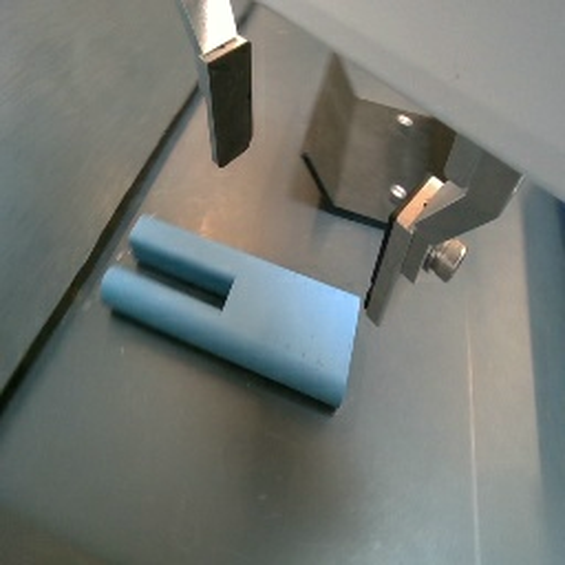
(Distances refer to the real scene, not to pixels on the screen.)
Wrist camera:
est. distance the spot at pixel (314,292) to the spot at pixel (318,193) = 3.6 in.
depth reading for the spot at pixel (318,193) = 11.0 in.
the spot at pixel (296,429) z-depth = 7.5 in.
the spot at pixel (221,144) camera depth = 6.0 in.
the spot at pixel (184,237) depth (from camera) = 8.8 in.
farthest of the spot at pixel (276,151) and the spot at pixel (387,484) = The spot at pixel (276,151).
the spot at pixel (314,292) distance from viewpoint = 8.2 in.
